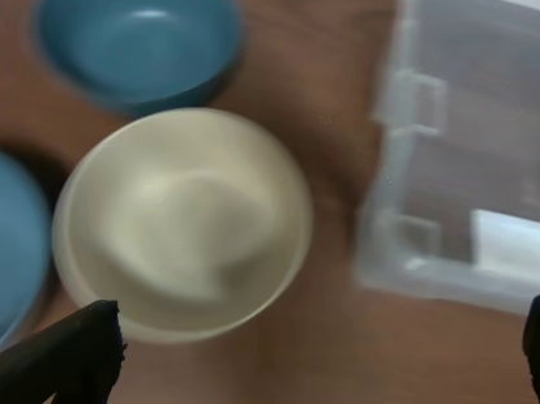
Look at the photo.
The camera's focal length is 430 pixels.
Seen from the camera, the container located at x=513, y=64 lies at a depth of 44.7 cm.
To bring the tool in line with the container located at x=513, y=64, nudge it right.
From the end effector fingertips to the blue bowl located at x=138, y=18 it is 43.0 cm.
